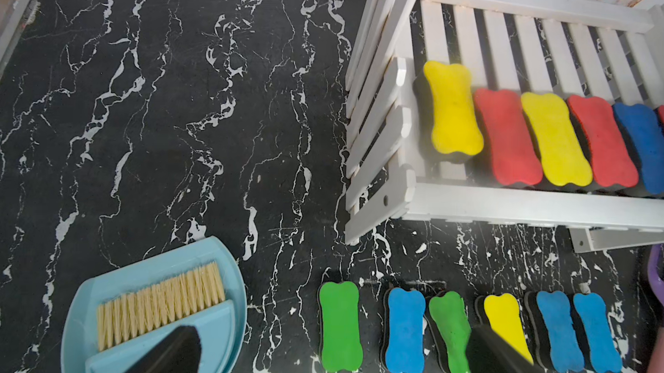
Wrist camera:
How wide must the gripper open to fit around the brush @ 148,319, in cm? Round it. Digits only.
4

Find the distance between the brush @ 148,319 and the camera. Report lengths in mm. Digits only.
252

